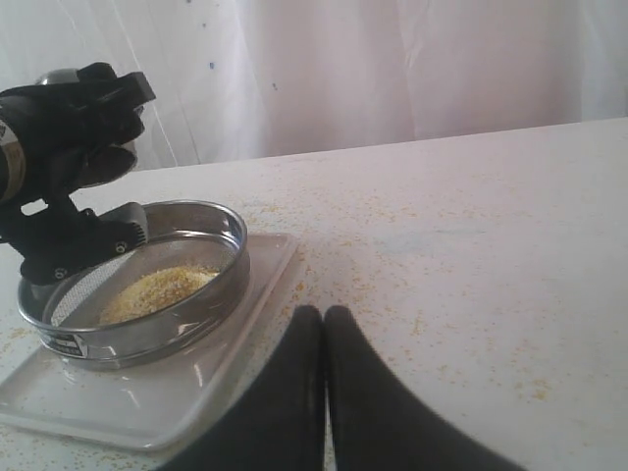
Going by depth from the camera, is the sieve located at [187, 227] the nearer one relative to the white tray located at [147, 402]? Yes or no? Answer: No.
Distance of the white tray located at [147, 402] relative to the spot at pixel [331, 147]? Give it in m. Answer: 0.551 metres.
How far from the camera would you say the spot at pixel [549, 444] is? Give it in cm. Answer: 27.5 centimetres.
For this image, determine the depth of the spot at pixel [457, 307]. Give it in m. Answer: 0.387 metres.
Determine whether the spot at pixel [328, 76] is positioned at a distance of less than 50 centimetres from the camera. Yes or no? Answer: No.
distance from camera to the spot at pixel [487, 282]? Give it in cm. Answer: 40.8 centimetres.
